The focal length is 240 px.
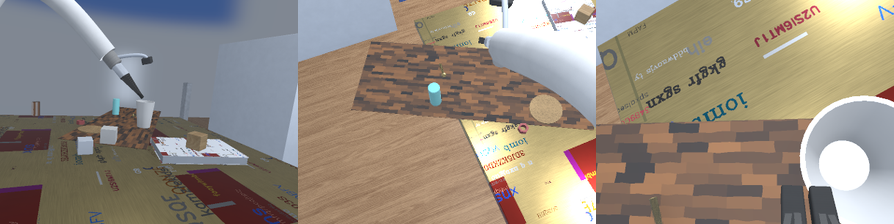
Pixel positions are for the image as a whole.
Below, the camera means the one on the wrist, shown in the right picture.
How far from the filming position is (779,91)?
258 mm

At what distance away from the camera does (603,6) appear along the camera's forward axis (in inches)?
47.11

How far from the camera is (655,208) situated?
25.1 cm

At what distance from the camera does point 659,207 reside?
26.0 cm

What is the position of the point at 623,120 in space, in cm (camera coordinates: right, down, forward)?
(-14.1, 0.9, 29.9)

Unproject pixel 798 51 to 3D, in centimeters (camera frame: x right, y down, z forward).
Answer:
(6.1, -6.7, 26.3)

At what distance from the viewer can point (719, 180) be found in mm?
251

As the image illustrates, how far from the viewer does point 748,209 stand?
0.236m

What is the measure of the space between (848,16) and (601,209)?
1.117 feet

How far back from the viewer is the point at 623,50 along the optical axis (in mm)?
326

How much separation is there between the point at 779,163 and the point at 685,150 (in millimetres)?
103

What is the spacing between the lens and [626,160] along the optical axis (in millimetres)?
284

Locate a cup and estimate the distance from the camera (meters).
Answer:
[872, 162], 0.205 meters
